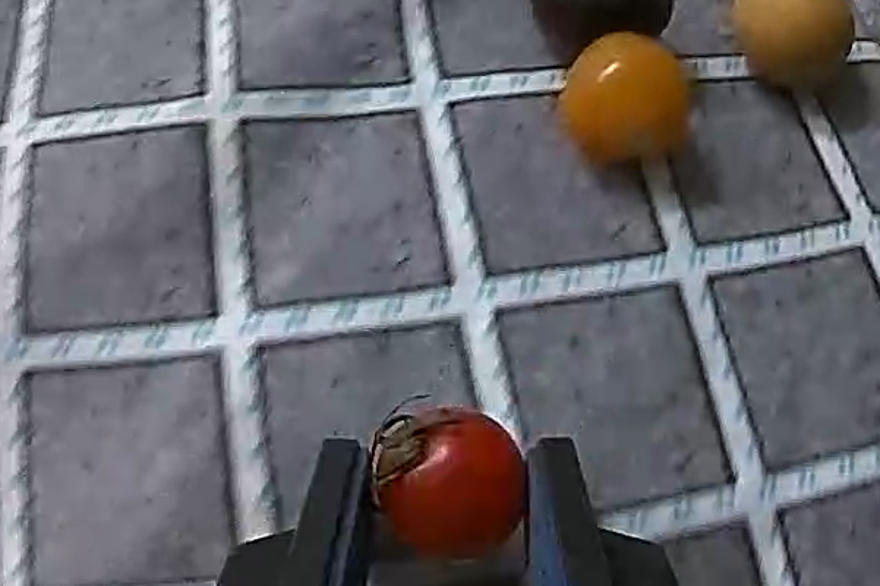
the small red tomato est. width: 2 centimeters
